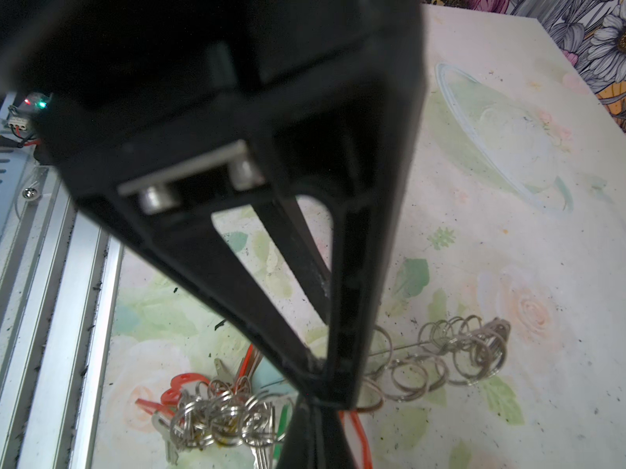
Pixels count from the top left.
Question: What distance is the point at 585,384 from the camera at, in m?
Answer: 0.24

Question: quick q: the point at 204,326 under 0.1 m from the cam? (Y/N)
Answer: N

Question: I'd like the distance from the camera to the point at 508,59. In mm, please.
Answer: 473

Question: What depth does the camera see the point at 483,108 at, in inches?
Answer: 16

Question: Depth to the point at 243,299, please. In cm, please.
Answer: 7

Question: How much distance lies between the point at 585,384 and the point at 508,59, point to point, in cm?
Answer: 48

